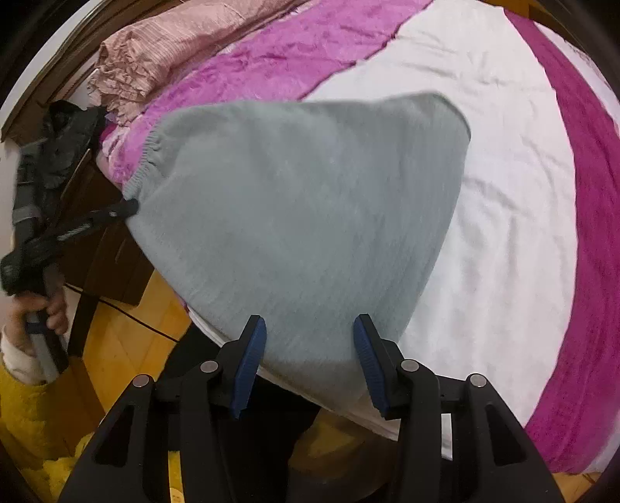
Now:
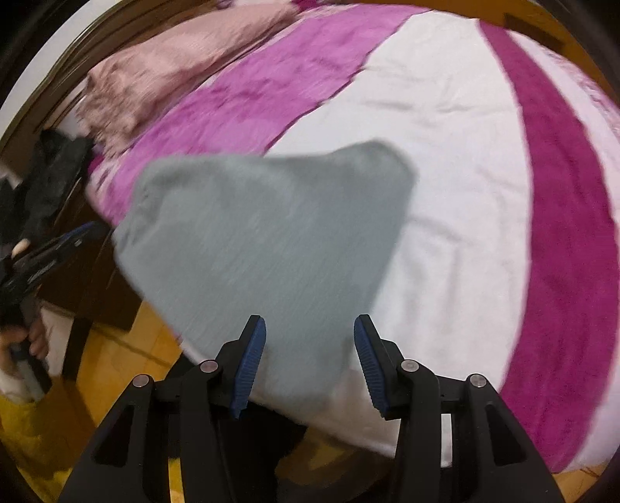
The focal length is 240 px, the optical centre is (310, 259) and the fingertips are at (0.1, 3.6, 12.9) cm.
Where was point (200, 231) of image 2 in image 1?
[221, 180]
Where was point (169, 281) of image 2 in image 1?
[181, 238]
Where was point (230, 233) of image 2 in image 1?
[258, 182]
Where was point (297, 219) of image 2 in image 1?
[340, 167]
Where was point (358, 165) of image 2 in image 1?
[410, 113]
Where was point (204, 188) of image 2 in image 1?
[228, 135]
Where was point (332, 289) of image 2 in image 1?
[381, 249]
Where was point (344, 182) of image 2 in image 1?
[396, 130]
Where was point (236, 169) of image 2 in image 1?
[268, 113]
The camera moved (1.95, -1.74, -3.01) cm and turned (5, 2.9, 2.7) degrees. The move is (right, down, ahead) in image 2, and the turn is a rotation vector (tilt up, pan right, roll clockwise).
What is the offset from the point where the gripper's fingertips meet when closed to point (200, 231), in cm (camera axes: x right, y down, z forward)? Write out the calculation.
In image 1: (221, 180)
Lens distortion: too large to triangulate
Depth ≈ 20.9 cm
Right of the camera ≈ -10.5 cm
Down from the camera ≈ -2.7 cm
From the fingertips = (right, down, depth) - fingertips = (-10.5, -2.7, 20.9) - (0.1, 3.6, 12.9) = (-10.6, -6.3, 8.0) cm
Between the fingers? no
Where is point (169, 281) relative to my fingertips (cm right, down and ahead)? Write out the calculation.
In image 1: (181, 238)
Lens distortion: too large to triangulate
Depth ≈ 19.9 cm
Right of the camera ≈ -13.4 cm
Down from the camera ≈ 2.1 cm
From the fingertips = (right, down, depth) - fingertips = (-13.4, 2.1, 19.9) - (0.1, 3.6, 12.9) = (-13.5, -1.5, 7.0) cm
Between the fingers? no
